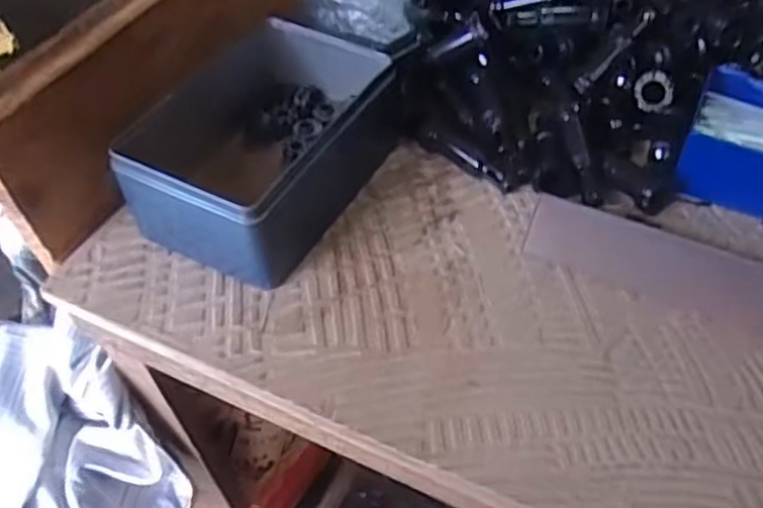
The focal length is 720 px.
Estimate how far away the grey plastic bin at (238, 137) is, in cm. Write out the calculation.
Endpoints: (346, 40), (170, 250)
True size ≈ 16.4 cm
Size in pixels = sqrt((346 - 170)^2 + (250 - 40)^2) = 274 px
Distance = focal length * true size / size in pixels = 720 * 16.4 / 274 = 43.1 cm
